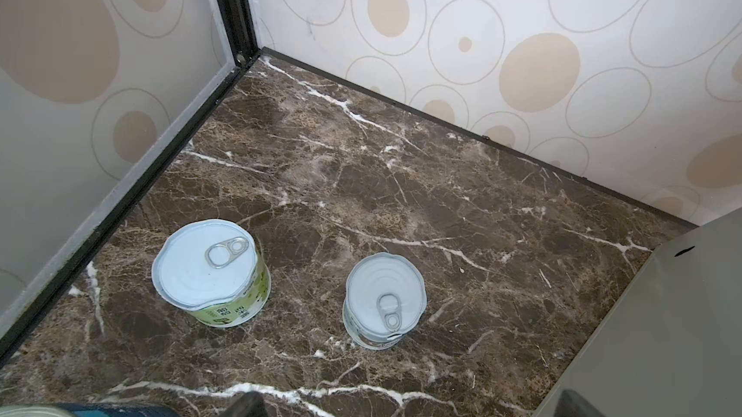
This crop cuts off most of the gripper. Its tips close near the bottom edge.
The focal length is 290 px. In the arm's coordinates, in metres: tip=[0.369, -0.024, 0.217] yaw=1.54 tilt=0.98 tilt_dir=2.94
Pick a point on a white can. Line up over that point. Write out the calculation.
White can: at (211, 278)
Spot straight below the gripper: (352, 414)
Error right in the picture ≈ -0.125 m
Error up in the picture ≈ 0.092 m
Picture right, in the arm's axes = (cos(yaw), sin(yaw)) = (cos(1.54), sin(1.54)) = (0.031, 1.000)
Picture up, in the arm's axes = (-sin(yaw), cos(yaw)) = (-1.000, 0.031)
Move = error right × picture right + error up × picture up = -0.125 × (0.031, 1.000) + 0.092 × (-1.000, 0.031) = (-0.096, -0.122) m
Target = tip + move = (0.369, -0.024) + (-0.096, -0.122) = (0.273, -0.146) m
Distance to move = √((-0.096)² + (-0.122)²) = 0.155 m
Lined up before the move (within 0.02 m)? 0.155 ≥ 0.02, so no
